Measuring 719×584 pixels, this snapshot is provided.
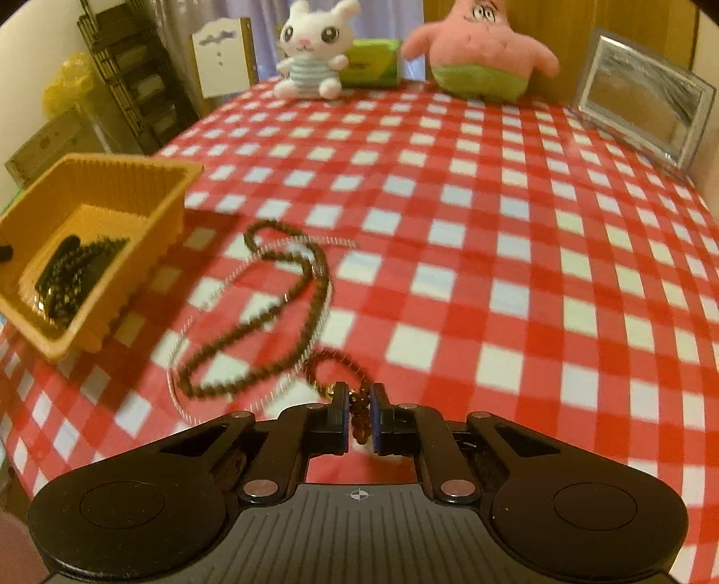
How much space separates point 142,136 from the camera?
153.4 centimetres

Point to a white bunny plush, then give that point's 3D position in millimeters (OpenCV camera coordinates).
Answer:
(315, 54), at (-68, -389, 400)

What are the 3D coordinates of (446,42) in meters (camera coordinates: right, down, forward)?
(0.126, -0.386, 0.360)

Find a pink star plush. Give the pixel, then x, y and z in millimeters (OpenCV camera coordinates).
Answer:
(481,50), at (170, -363, 342)

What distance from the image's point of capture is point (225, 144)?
0.41 m

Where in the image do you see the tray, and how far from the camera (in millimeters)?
(90, 180), 292 millimeters

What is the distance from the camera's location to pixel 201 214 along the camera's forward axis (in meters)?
0.31

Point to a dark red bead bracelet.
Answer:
[344, 360]

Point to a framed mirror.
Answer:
(643, 99)

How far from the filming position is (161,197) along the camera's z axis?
0.28m

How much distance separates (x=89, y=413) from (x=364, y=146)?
385 mm

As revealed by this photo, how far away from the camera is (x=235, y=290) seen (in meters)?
0.24

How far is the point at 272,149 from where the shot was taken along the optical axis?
1.240ft

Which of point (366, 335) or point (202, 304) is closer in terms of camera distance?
point (366, 335)

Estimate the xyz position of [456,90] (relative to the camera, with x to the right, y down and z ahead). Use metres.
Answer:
(0.151, -0.341, 0.426)

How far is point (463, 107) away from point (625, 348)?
41.0 cm

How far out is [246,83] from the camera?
46.31 inches

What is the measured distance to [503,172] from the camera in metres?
0.30

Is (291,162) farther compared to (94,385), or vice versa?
(291,162)

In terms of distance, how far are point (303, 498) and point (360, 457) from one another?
117 mm

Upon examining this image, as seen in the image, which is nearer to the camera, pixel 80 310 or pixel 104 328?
pixel 80 310

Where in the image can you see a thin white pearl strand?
(216, 292)

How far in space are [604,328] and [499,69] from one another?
0.40 metres
